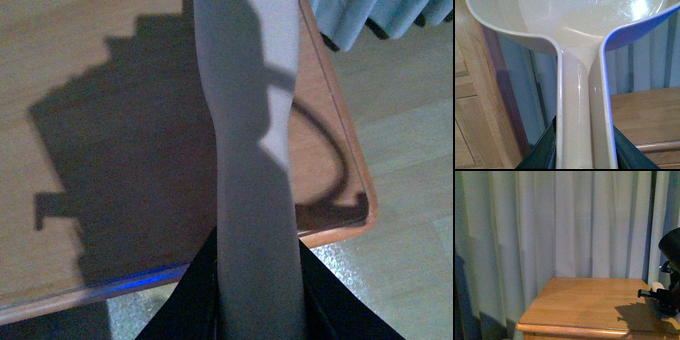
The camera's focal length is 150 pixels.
Not the pixel distance, the real one: how far is the beige dustpan at pixel (x=581, y=108) from the wooden cabinet at pixel (x=470, y=108)?
(A) 59.2 centimetres (B) 34.6 centimetres
(B) 34.6 centimetres

Pixel (x=488, y=168) is less than 24 centimetres from camera, true?
(A) No (B) Yes
(A) No

Please tell me the depth of the beige dustpan at pixel (x=581, y=108) as seen from the camera.
(A) 15.3 centimetres (B) 9.1 centimetres
(B) 9.1 centimetres

What's the camera's distance to pixel (x=463, y=98)?
(A) 62.1 centimetres (B) 33.4 centimetres
(B) 33.4 centimetres

